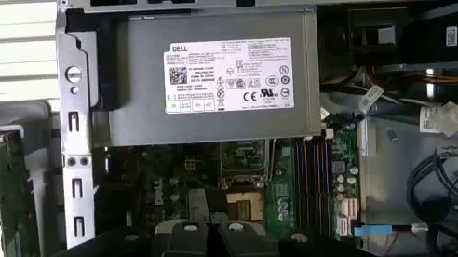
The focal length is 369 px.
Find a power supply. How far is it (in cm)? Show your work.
Location: (204, 87)
Opposite edges: (117, 81), (318, 71)
Size in pixels = √((318 - 117)² + (81 - 71)²) = 201 px
True size ≈ 12.2 cm
Depth = focal length × true size / size in pixels = 369 × 12.2 / 201 = 22.4 cm
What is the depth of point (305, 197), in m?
0.36
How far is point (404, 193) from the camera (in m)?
0.39
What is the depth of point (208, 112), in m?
0.22
